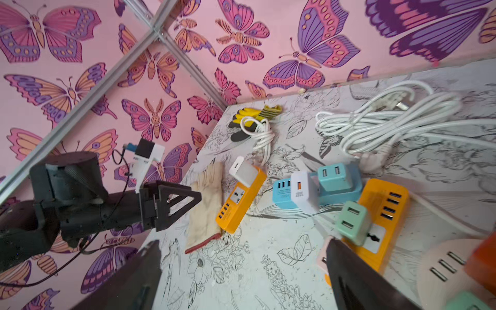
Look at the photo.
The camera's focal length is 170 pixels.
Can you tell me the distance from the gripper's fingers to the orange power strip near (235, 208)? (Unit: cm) Looks like 32.3 centimeters.
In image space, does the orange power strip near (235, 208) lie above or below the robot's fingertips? The orange power strip near (235, 208) appears above the robot's fingertips in the camera image.
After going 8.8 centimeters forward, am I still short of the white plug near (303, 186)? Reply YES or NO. YES
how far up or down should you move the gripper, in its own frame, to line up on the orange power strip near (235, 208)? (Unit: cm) The TCP, moving up or down in the gripper's own frame to center on the orange power strip near (235, 208), needs to go 20.4 centimeters down.
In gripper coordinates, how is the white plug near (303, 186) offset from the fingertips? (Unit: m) In the end effector's own frame, reaching the white plug near (303, 186) takes a move of 0.093 meters right, 0.080 meters down and 0.163 meters forward.
